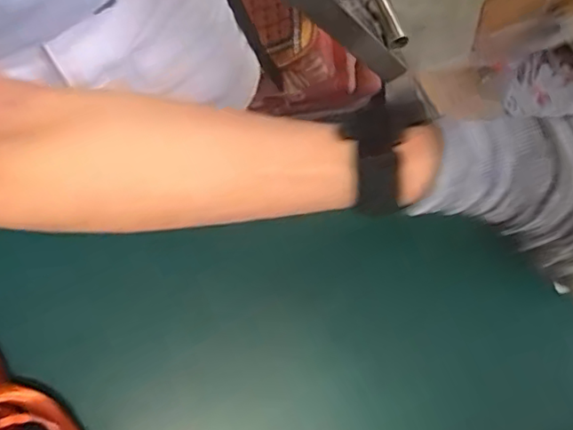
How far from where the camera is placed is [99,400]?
49.7cm

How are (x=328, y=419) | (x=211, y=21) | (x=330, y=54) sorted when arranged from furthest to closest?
1. (x=330, y=54)
2. (x=211, y=21)
3. (x=328, y=419)

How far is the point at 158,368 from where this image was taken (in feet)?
1.699

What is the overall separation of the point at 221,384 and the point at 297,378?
0.215ft

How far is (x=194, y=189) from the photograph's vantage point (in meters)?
0.273

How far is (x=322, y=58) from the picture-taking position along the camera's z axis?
0.752m

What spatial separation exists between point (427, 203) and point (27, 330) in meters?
0.370

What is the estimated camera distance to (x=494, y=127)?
27.7 centimetres

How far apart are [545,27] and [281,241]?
0.718 metres

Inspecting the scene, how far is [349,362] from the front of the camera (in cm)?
50.8

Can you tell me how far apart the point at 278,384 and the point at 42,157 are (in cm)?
32.3

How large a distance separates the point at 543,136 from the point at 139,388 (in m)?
0.391

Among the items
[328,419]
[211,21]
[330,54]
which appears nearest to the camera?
[328,419]

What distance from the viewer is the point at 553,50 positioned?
99.1 centimetres

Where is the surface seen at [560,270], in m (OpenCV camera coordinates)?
(0.160, 0.033, 0.307)

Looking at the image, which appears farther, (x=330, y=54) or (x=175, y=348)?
(x=330, y=54)

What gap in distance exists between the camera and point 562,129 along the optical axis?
287 mm

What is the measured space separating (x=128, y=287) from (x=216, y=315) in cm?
8.1

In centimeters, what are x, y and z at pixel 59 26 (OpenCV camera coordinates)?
(-14.6, -12.6, 40.9)

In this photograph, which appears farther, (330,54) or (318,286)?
(330,54)

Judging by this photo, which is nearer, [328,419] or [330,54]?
[328,419]

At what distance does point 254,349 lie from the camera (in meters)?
0.525

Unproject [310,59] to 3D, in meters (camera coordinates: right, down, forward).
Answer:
(0.035, -0.207, 0.755)
